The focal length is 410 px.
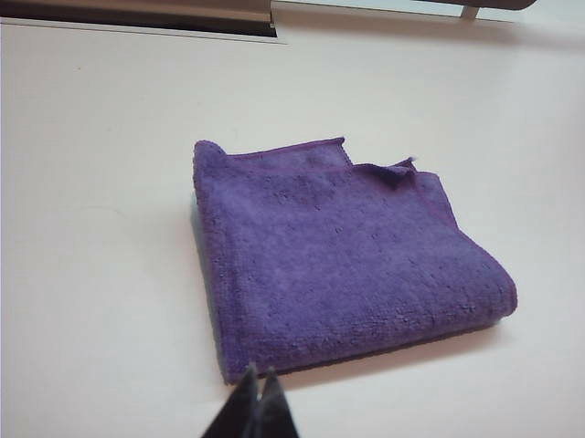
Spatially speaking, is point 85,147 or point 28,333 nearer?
point 28,333

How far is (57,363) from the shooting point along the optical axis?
188mm

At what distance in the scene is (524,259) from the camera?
273 millimetres

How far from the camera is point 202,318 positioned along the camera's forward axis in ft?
0.701

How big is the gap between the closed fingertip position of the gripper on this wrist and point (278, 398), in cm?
1.1

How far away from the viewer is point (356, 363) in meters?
0.205

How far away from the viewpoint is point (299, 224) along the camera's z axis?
252 millimetres

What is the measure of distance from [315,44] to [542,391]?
0.427 meters

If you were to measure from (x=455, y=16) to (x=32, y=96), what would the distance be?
0.584m

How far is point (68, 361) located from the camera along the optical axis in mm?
189

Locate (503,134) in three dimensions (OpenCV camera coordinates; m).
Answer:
(0.190, -0.080, 0.390)

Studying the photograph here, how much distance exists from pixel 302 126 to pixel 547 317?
9.11 inches

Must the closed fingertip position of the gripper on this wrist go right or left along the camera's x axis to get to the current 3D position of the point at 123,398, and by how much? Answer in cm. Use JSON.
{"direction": "left", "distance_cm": 6.7}

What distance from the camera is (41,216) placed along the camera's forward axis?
250 mm

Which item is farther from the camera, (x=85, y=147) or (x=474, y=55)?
(x=474, y=55)

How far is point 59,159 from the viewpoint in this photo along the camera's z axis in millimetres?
290

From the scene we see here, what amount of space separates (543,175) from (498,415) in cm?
22.9

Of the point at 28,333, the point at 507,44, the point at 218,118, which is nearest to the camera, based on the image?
the point at 28,333

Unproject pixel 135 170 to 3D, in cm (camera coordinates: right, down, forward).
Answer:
(-11.5, -3.5, 29.2)

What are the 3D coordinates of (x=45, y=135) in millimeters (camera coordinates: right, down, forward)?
(-189, -63, 309)

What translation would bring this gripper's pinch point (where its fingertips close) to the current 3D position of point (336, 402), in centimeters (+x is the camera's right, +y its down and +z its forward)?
(2.6, 4.6, 9.5)

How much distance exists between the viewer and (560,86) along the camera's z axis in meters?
0.490

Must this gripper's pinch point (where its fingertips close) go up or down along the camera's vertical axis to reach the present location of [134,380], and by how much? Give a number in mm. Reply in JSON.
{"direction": "down", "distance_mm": 34}

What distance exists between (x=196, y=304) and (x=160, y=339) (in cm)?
2.6

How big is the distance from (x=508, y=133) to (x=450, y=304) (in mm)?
252

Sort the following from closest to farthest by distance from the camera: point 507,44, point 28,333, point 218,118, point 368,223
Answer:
point 28,333 → point 368,223 → point 218,118 → point 507,44

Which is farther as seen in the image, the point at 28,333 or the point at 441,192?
the point at 441,192
